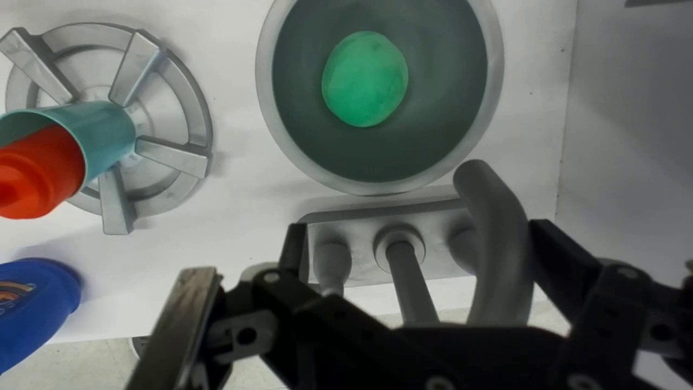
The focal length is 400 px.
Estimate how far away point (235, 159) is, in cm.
30.4
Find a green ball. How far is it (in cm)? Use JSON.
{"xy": [365, 78], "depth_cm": 29.0}
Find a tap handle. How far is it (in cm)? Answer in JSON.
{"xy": [331, 262], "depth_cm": 29.3}
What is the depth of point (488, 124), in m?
0.280
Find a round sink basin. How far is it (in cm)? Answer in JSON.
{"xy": [490, 108], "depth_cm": 27.5}
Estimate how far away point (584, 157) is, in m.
0.264
